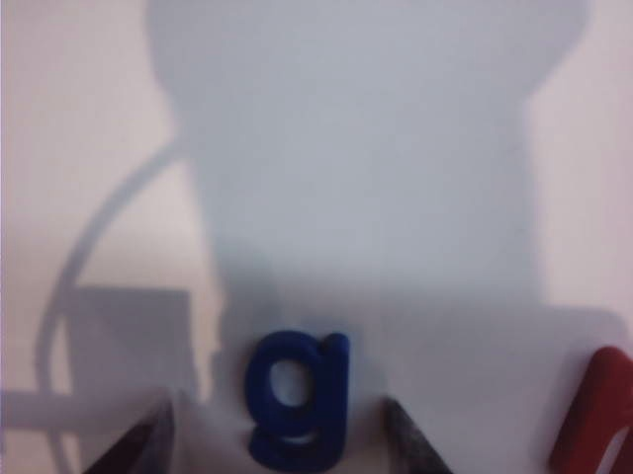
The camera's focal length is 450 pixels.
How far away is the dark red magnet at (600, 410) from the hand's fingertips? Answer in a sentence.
Measured at the fingertips, my distance to the dark red magnet at (600, 410) is 68 millimeters.
